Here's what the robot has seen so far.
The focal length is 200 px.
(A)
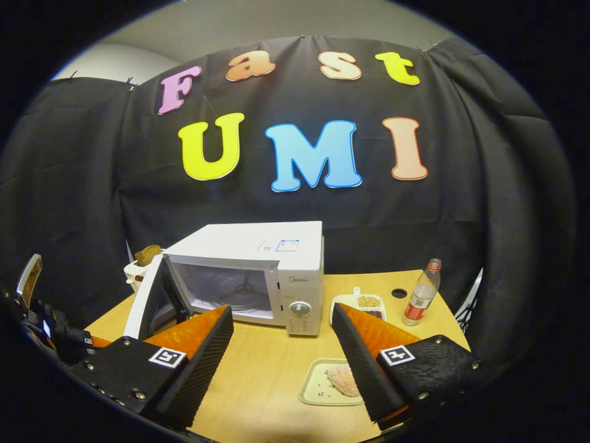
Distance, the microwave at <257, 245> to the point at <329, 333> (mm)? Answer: around 310 millimeters
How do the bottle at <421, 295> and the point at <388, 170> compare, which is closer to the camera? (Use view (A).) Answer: the bottle at <421, 295>
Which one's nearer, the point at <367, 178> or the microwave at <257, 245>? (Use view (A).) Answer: the microwave at <257, 245>
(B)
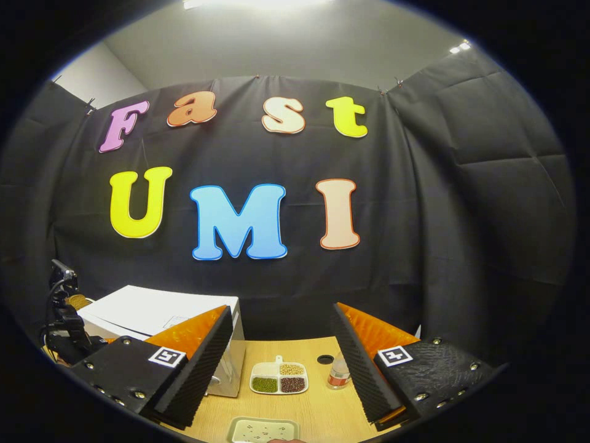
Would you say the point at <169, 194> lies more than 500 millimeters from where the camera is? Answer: yes
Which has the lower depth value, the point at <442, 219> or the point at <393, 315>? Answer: the point at <442, 219>
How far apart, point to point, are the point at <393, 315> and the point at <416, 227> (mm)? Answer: around 452 millimeters
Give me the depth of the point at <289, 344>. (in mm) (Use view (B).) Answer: around 635 millimeters
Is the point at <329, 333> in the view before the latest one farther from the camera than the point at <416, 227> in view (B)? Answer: no
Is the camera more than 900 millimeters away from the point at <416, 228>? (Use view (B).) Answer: no
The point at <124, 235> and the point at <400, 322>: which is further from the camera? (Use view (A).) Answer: the point at <124, 235>
